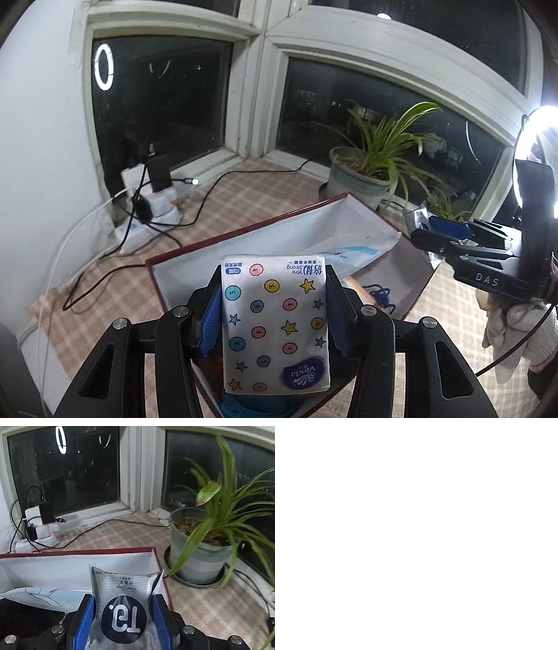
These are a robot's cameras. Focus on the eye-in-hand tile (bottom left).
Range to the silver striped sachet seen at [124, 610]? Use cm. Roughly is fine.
approximately 11 cm

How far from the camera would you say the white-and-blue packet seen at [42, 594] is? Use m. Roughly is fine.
approximately 0.20 m

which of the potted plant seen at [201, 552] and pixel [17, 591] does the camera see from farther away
the potted plant seen at [201, 552]

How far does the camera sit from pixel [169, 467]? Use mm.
approximately 502 mm

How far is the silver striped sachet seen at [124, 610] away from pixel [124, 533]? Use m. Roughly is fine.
approximately 0.38 m

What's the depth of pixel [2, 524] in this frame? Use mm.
approximately 343 mm

